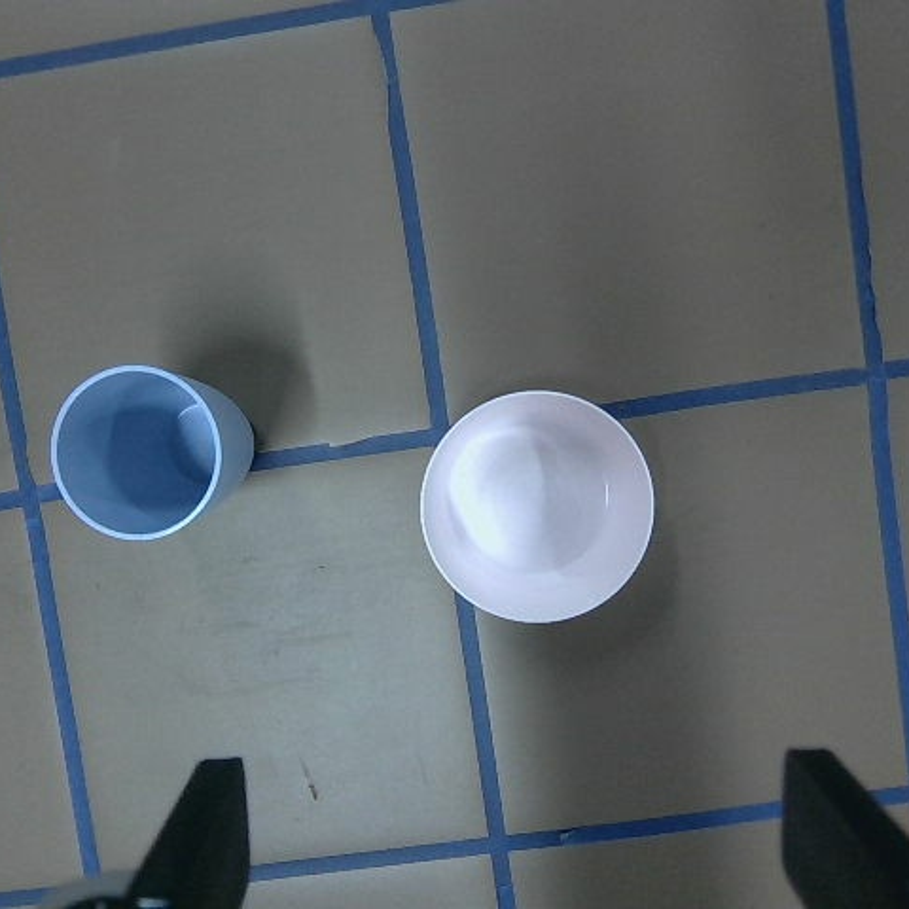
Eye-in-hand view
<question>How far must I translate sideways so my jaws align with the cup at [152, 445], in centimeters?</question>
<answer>18 to the left</answer>
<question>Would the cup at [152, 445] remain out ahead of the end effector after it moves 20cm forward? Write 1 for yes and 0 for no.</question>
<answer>1</answer>
